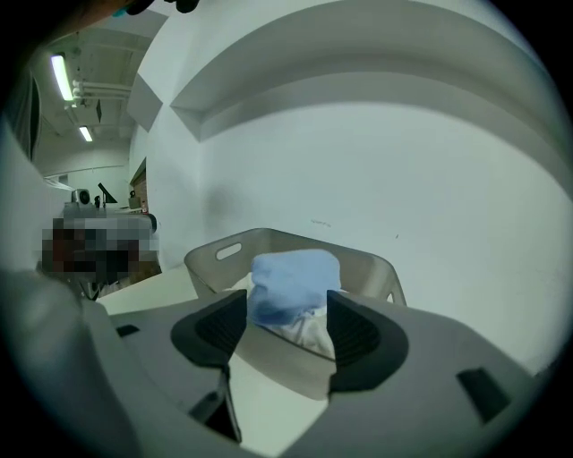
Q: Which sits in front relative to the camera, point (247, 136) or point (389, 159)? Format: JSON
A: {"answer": "point (389, 159)"}
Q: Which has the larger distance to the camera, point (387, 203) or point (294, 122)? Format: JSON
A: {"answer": "point (294, 122)"}
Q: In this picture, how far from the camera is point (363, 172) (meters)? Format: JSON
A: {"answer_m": 0.245}
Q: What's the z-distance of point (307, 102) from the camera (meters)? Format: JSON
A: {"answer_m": 0.258}
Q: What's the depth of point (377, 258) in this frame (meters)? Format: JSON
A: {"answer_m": 0.258}
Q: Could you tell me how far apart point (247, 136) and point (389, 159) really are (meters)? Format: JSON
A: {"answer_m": 0.385}
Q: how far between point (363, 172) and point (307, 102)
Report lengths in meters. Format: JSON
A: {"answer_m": 0.218}
